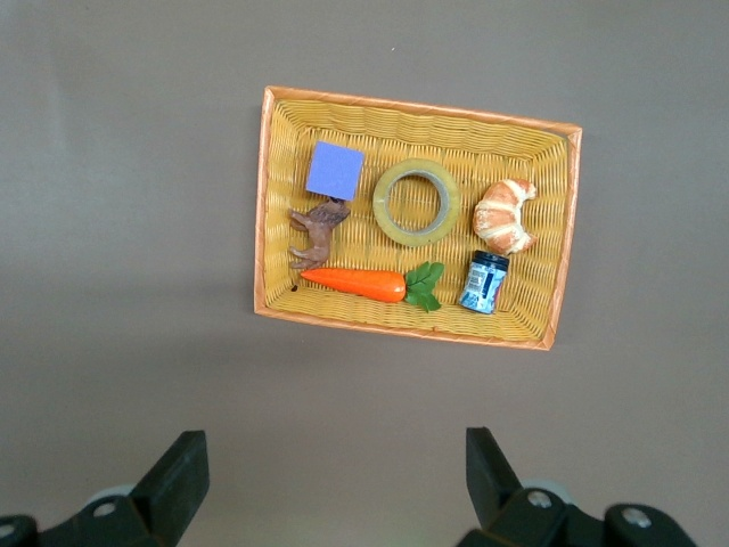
Q: Which item is bigger in physical size, the tape at x=428, y=170 or the brown basket at x=484, y=147?
A: the brown basket
Q: Which way must the croissant at x=497, y=215 move to be centred horizontally in the photo, right or left?
A: left
Q: Could you work out how the croissant at x=497, y=215 must move to reach the tape at x=428, y=170, in terms of the camera's left/right, up/down and forward/back? Give it in centimeters.
A: 8.9 centimeters to the left, 5.7 centimeters up and 0.7 centimeters back
Q: Which way does the brown basket at x=484, y=147 need to move, left or right, to be horizontally centred in the photo?
A: left
